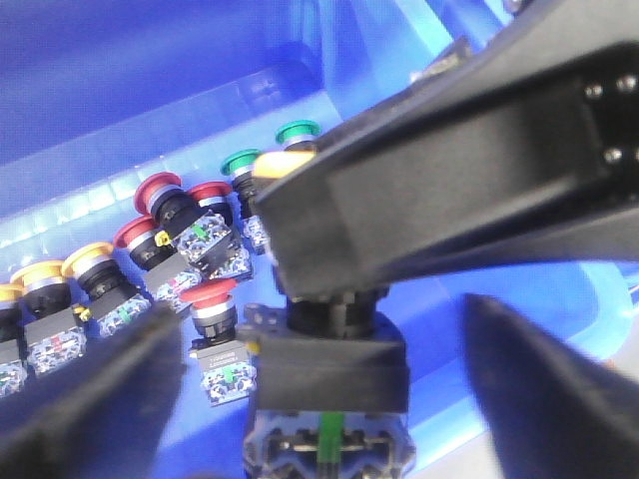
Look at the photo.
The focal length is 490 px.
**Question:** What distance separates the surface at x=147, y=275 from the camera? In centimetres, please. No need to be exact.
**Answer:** 35 centimetres

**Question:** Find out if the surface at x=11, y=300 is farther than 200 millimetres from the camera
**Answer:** yes

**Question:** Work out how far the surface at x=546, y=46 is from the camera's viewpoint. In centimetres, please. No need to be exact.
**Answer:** 8 centimetres

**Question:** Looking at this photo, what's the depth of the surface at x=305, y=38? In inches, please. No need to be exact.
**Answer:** 17 inches

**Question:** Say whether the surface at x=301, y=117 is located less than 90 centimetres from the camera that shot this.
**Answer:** yes

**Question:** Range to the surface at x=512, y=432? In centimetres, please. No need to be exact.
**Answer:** 9 centimetres

